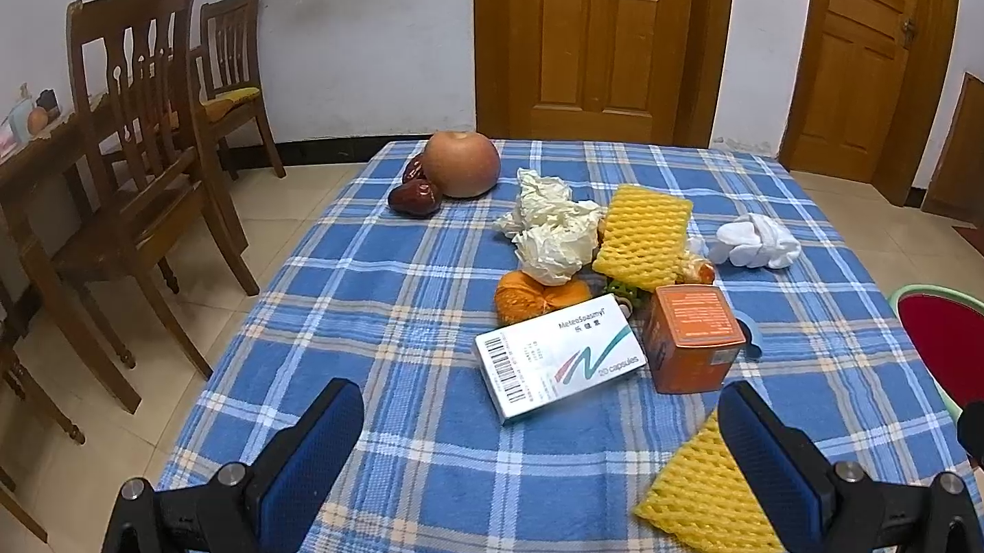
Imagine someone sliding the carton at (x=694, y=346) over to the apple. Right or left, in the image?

left

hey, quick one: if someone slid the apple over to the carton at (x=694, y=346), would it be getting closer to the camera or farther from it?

closer

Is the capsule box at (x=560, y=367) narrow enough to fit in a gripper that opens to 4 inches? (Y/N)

Y

